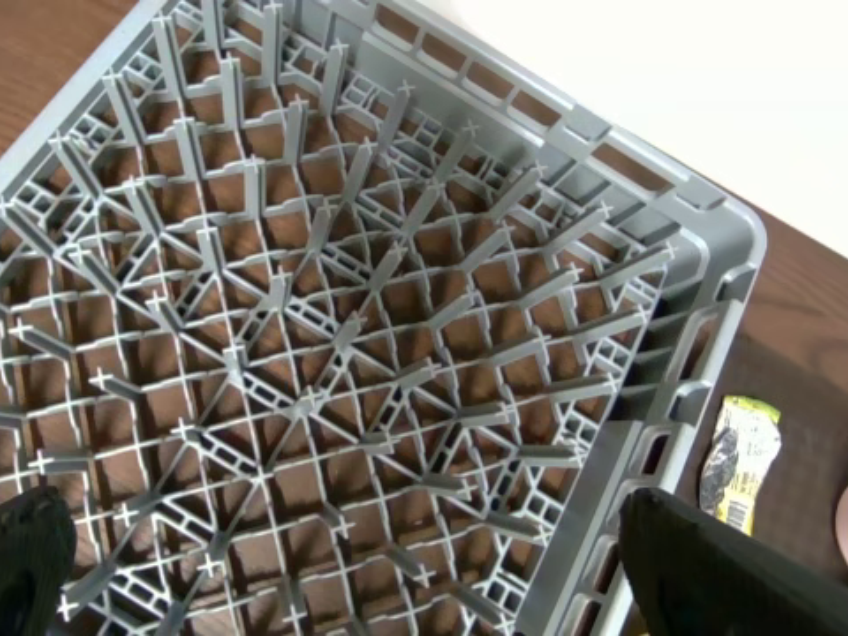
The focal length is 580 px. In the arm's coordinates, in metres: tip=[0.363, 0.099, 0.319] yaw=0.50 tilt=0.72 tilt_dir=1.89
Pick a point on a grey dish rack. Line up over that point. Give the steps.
Grey dish rack: pixel (315, 308)
Where the gripper would land: (267, 480)
Error right in the picture ≈ 0.032 m
Error up in the picture ≈ 0.126 m
Picture right, in the arm's axes = (cos(yaw), sin(yaw)) = (cos(0.50), sin(0.50)) = (0.878, 0.479)
Picture up, in the arm's axes = (-sin(yaw), cos(yaw)) = (-0.479, 0.878)
Move = error right * picture right + error up * picture up = 0.032 * (0.878, 0.479) + 0.126 * (-0.479, 0.878) = (-0.032, 0.126) m
New position = tip + move = (0.363, 0.099) + (-0.032, 0.126) = (0.331, 0.225) m
Distance to move = sqrt((-0.032)^2 + 0.126^2) = 0.130 m
Lined up already (within 0.02 m)? 0.130 >= 0.02, so no
